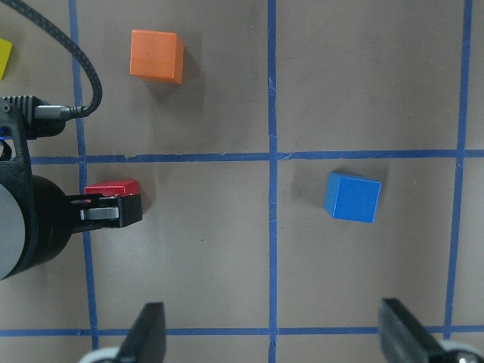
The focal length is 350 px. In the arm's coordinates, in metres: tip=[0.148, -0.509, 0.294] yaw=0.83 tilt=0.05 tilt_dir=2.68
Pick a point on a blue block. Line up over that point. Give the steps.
Blue block: at (352, 194)
Where the gripper would land: (256, 210)
Offset right in the image: about 0.107 m
Offset up in the image: about 0.025 m
Image right, in the arm's axes = (cos(yaw), sin(yaw)) = (cos(0.83), sin(0.83)) = (0.675, 0.738)
Image up, in the arm's axes = (-sin(yaw), cos(yaw)) = (-0.738, 0.675)
Move = offset right * image right + offset up * image up = 0.107 * (0.675, 0.738) + 0.025 * (-0.738, 0.675) = (0.054, 0.096) m
Target = tip + move = (0.148, -0.509) + (0.054, 0.096) = (0.202, -0.413) m
Distance to move = sqrt(0.054^2 + 0.096^2) = 0.110 m
Lined up already (within 0.02 m)? 0.110 >= 0.02, so no
